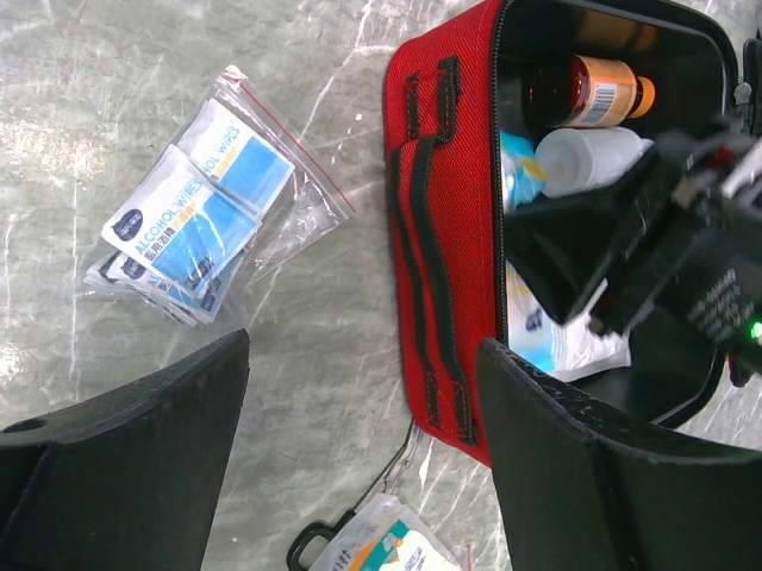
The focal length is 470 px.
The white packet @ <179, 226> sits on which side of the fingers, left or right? Left.
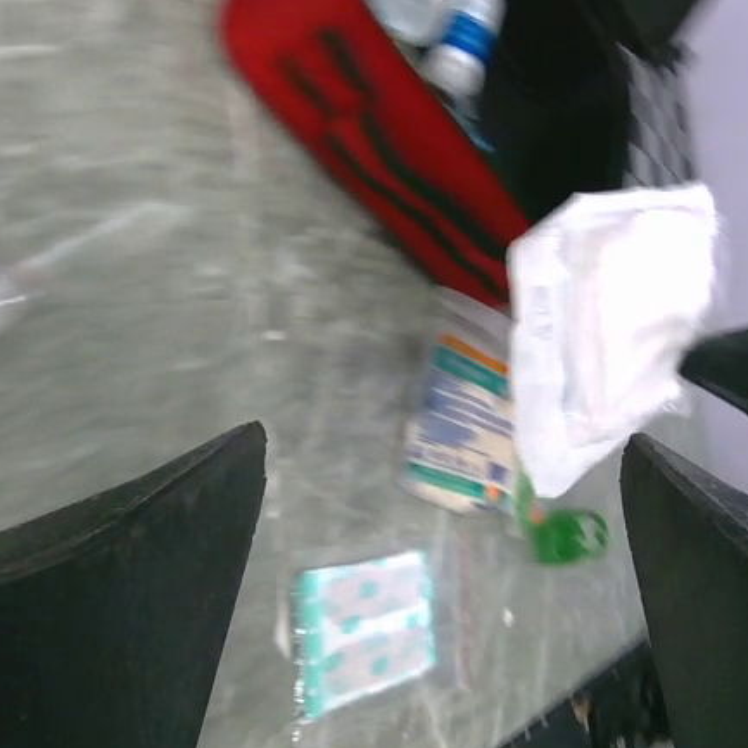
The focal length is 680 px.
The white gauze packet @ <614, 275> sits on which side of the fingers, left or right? Right.
